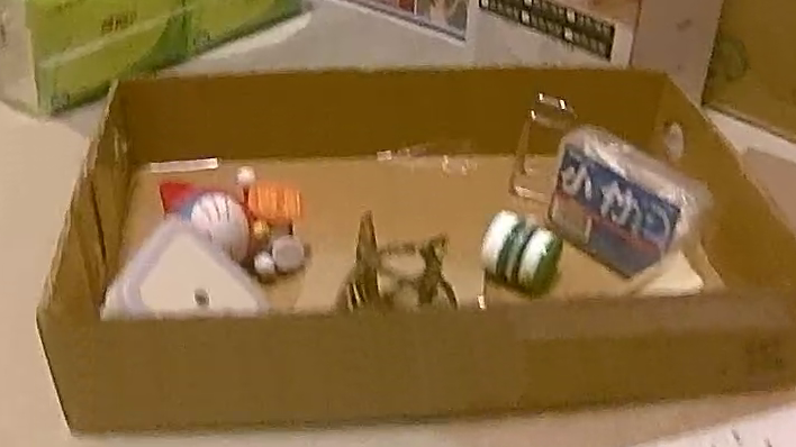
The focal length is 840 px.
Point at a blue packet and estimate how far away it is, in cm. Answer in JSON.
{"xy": [621, 215], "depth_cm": 41.7}
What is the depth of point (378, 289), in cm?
37.7
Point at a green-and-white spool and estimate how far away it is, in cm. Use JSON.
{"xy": [519, 246], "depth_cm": 40.5}
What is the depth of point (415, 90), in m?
0.482
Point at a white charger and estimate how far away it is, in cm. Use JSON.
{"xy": [181, 288], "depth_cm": 34.0}
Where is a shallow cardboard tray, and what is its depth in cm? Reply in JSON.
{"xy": [430, 372], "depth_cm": 33.3}
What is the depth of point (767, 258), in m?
0.387
